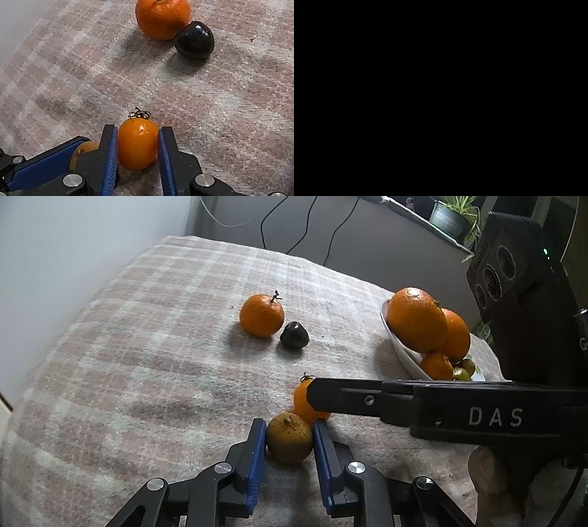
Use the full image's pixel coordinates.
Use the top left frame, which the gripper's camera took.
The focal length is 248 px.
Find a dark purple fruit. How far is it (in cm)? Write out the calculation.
Position in the image: (195, 39)
Opposite edges: (182, 29), (209, 56)
Size in the image = √((209 − 182)² + (56 − 29)²) = 38 px
Actual size ≈ 2.3 cm
Distance = focal length × actual size / size in the image = 248 × 2.3 / 38 = 15.0 cm
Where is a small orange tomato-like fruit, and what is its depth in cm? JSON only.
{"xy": [138, 145], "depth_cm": 12.3}
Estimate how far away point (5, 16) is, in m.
0.28
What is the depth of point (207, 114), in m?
0.13
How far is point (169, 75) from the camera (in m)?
0.16
